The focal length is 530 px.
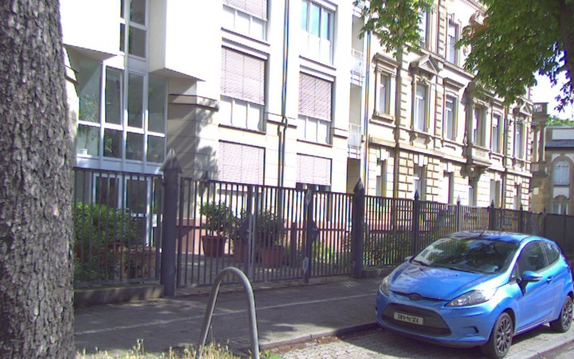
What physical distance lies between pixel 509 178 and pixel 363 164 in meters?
15.1

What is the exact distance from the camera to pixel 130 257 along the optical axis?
8762mm

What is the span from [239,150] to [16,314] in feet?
38.2

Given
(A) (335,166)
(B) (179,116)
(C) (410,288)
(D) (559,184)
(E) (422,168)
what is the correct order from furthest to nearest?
(D) (559,184), (E) (422,168), (A) (335,166), (B) (179,116), (C) (410,288)

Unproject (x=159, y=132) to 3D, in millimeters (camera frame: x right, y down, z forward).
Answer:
(-3900, -1372, 16272)

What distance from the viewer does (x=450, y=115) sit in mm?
29740

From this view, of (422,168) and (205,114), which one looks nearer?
(205,114)

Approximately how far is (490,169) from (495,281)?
90.3 feet

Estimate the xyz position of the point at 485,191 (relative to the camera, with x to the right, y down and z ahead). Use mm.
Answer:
(11558, 738, 31956)

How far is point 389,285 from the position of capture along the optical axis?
7.02 metres

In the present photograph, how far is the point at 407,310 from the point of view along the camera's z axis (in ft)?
21.7

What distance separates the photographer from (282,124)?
1943 centimetres

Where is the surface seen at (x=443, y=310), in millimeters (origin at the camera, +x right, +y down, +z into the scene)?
(1835, 1486, 6306)

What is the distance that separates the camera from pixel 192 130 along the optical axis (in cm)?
1654

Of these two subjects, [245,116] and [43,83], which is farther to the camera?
[245,116]

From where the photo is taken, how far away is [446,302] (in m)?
6.34

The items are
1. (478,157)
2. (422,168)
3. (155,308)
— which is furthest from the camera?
(478,157)

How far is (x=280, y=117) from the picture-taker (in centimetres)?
1920

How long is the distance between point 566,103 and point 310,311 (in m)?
7.73

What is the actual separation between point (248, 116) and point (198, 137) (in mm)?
2423

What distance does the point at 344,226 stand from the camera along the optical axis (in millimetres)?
12448

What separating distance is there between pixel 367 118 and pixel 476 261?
15.3m

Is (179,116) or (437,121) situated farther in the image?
(437,121)
